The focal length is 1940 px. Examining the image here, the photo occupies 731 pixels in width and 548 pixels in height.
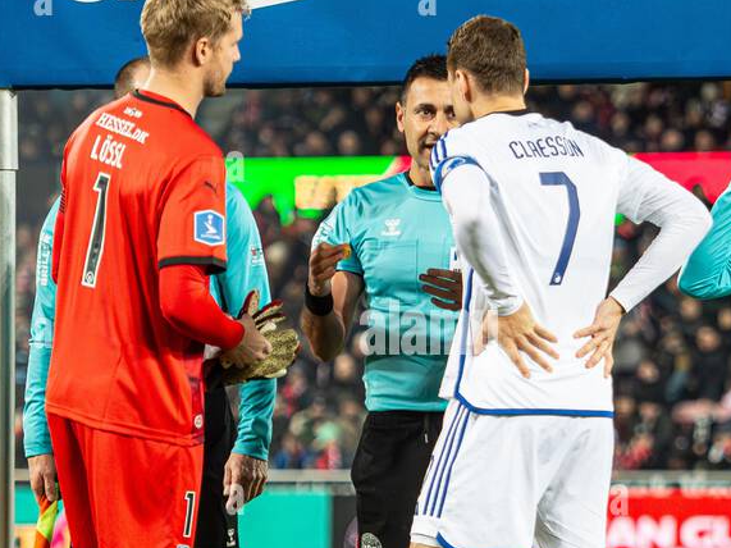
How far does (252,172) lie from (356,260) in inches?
681

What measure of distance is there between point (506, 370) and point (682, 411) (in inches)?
569

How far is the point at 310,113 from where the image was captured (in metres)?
24.5

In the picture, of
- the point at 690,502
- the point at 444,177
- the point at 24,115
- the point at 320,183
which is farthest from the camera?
the point at 24,115

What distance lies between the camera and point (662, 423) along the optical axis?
19.1 meters

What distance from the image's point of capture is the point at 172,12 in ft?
18.1

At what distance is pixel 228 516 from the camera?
609 cm

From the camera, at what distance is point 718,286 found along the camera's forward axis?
614 centimetres

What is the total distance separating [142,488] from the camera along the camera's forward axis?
539 cm

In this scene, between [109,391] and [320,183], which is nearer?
[109,391]

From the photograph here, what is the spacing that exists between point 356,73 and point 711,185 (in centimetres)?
1583

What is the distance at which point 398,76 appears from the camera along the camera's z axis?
627 centimetres

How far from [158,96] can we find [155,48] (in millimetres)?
143

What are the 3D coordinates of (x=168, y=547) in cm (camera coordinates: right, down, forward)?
(-55, 76, 541)

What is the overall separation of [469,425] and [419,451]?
77 cm

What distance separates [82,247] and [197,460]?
2.24ft

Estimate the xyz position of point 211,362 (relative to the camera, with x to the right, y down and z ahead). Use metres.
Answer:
(-0.46, 0.27, 5.78)

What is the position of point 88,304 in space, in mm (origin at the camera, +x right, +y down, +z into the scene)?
(-775, 85, 5475)

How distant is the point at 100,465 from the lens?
5387mm

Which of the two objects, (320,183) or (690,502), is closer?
(690,502)

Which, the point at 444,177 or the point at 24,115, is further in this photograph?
the point at 24,115

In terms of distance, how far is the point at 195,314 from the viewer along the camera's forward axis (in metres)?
5.25

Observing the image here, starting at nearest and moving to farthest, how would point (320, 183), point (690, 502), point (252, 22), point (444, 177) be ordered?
point (444, 177) < point (252, 22) < point (690, 502) < point (320, 183)
